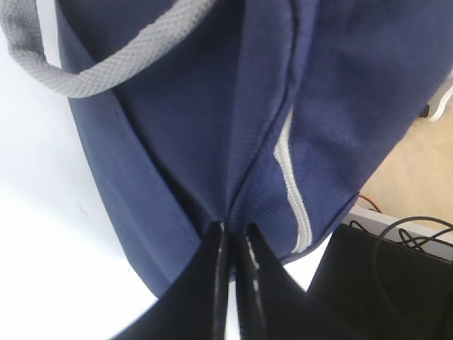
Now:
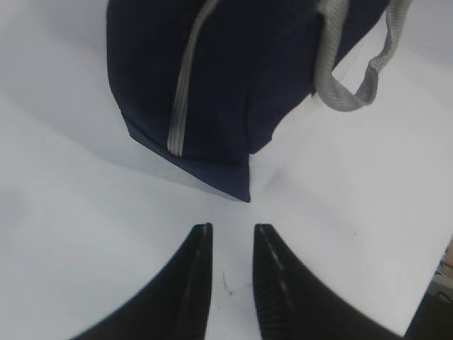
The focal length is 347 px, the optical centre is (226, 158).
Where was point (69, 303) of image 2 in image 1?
out of view
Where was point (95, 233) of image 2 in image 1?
out of view
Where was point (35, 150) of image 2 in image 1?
out of view
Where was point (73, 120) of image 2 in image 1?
out of view
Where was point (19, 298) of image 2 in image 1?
out of view
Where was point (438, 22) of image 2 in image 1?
out of view
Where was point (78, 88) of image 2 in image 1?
out of view
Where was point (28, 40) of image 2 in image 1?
out of view
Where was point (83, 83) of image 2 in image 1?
out of view
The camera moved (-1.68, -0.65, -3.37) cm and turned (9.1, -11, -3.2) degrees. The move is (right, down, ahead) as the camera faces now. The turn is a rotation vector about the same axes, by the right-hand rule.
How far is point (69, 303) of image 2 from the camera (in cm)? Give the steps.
In image 1: out of view, so can't triangulate
Depth by eye ≈ 29.8 cm
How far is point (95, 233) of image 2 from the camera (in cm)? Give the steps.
In image 1: out of view, so can't triangulate
Depth by eye ≈ 31.6 cm
